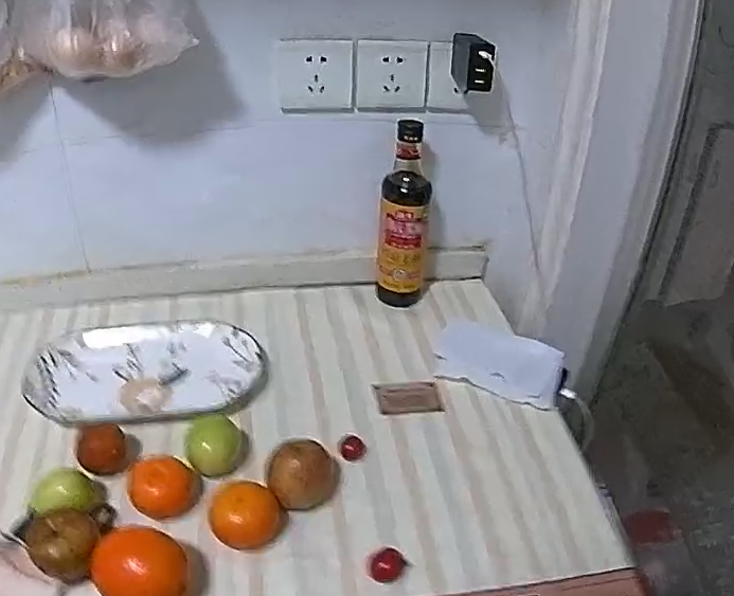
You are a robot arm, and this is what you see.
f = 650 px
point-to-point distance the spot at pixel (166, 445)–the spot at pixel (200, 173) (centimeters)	34
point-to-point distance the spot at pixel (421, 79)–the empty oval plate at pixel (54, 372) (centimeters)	56
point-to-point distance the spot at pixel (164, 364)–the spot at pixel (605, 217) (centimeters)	56
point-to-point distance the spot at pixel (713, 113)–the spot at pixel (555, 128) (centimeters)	21
